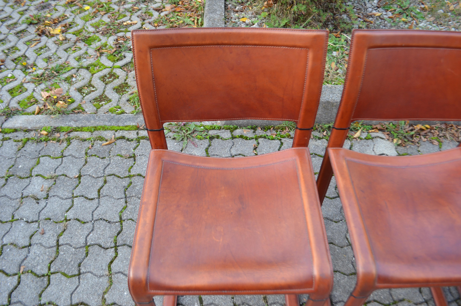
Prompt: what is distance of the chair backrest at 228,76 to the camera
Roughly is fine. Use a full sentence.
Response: The estimated depth of the chair backrest at 228,76 from the camera is 80 centimetres.

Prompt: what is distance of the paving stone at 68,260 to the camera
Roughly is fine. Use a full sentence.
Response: The estimated depth of the paving stone at 68,260 from the camera is 109 centimetres.

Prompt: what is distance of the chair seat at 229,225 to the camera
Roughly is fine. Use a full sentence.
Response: The estimated depth of the chair seat at 229,225 from the camera is 75 centimetres.

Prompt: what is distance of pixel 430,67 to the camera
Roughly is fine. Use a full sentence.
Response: The estimated depth of pixel 430,67 from the camera is 76 centimetres.

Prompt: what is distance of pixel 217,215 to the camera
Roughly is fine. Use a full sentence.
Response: The estimated depth of pixel 217,215 from the camera is 77 centimetres.

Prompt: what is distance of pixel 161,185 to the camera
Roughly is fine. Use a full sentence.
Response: The estimated depth of pixel 161,185 from the camera is 80 centimetres.

